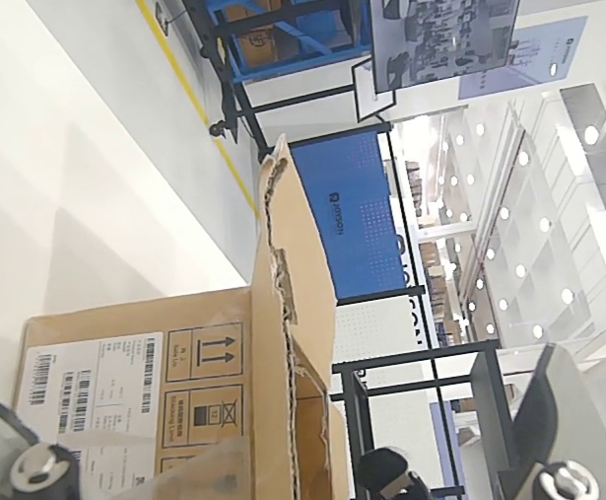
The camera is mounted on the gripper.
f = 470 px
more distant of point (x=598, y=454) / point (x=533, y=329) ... Point (x=533, y=329)
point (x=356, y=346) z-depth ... 331 centimeters
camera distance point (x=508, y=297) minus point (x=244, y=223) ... 220 centimeters
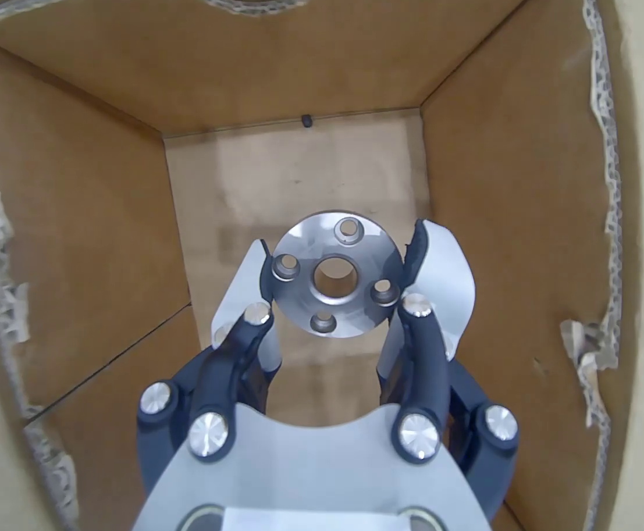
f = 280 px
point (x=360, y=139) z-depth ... 22 centimeters
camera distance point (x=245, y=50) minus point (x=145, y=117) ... -6 centimeters
